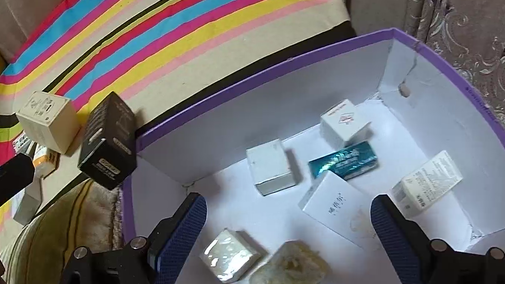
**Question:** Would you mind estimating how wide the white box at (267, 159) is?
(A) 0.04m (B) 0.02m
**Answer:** (A)

